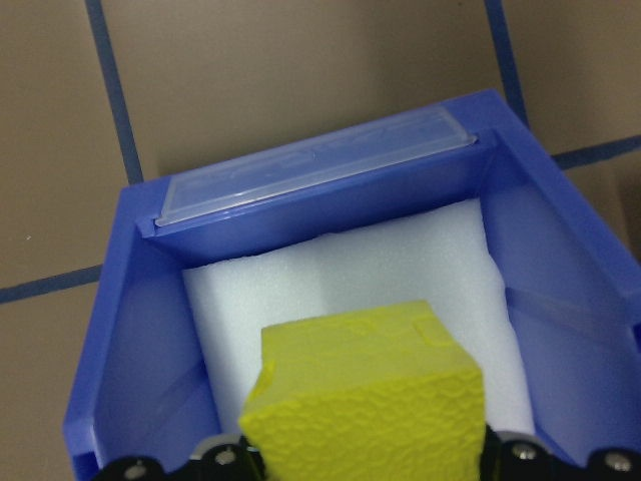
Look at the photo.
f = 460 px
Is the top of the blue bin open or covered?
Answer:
Open
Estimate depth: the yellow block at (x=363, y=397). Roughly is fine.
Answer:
121 mm
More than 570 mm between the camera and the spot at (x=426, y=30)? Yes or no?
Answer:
no
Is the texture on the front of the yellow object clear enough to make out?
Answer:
Yes, its bumpy texture can be made out, though the image is a little soft.
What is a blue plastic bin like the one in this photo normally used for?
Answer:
It is normally used for storing and sorting small items or parts.
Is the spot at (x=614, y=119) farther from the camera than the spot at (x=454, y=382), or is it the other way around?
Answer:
the spot at (x=614, y=119)
